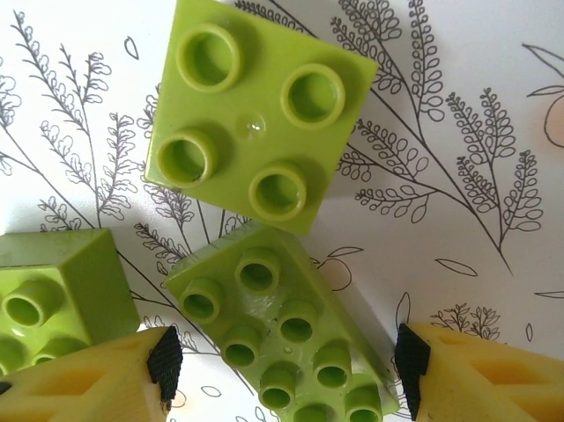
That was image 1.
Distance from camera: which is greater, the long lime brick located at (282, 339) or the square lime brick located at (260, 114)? the long lime brick
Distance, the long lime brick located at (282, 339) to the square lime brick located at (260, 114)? 2.0 inches
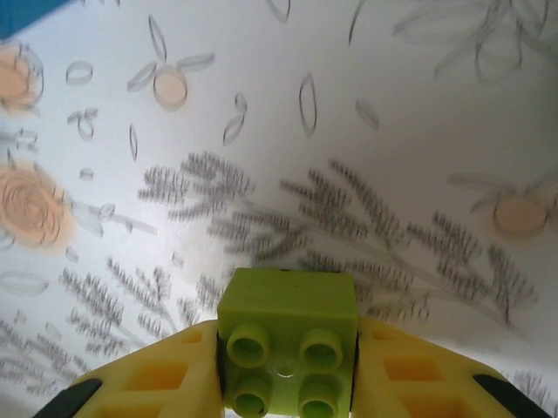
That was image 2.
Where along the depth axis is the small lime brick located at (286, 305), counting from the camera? 3.0 inches
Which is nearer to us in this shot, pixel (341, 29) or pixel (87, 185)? pixel (341, 29)
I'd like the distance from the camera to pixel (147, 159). 3.7 inches
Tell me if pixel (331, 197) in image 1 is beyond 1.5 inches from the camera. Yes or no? yes
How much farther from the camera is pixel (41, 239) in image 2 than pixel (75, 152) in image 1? 1.2 inches
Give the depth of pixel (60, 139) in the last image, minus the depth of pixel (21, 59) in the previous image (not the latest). 0.9 inches
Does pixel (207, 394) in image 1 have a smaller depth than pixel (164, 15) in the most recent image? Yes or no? no
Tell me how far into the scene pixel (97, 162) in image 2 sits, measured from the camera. 3.8 inches
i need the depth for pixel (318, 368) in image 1 3.2 inches
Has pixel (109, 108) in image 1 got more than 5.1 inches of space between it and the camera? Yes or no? no
